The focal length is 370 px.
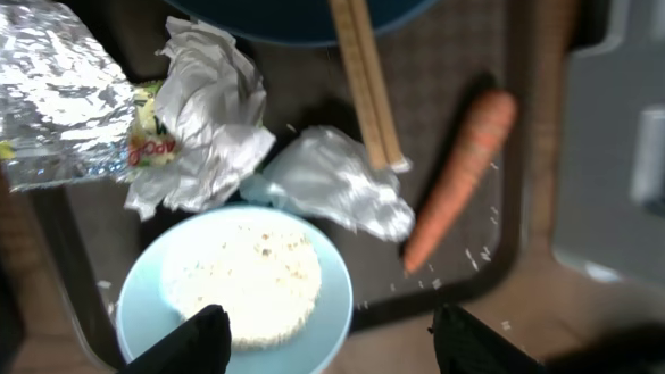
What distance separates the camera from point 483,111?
0.225m

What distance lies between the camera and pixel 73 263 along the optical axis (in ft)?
0.662

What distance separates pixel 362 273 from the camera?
25.7 cm

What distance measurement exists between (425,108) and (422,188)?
53 millimetres

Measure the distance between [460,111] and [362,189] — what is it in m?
0.106

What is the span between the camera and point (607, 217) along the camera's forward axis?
249mm

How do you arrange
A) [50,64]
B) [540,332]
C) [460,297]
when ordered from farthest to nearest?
[540,332]
[460,297]
[50,64]

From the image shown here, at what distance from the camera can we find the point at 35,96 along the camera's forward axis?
16.6 cm

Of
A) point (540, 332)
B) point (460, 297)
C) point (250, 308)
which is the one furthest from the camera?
point (540, 332)

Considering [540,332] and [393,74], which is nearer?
[393,74]

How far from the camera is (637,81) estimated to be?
0.217 meters

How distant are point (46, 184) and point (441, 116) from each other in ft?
0.748

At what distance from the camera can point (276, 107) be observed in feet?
0.703

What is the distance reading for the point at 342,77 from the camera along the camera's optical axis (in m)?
0.220

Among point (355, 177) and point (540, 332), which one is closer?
point (355, 177)

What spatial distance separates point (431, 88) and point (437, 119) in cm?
2.1

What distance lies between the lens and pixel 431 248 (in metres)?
0.249

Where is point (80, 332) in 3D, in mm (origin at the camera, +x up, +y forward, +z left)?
(-83, 205, 143)

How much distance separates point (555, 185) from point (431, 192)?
11.4cm

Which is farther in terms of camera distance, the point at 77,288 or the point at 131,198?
the point at 77,288

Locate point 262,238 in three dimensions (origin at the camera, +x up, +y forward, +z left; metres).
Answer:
(-0.031, 0.223, 0.043)

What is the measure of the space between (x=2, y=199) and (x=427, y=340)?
0.295 meters

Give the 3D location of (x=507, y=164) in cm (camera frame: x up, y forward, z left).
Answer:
(1.6, 26.2, -12.4)
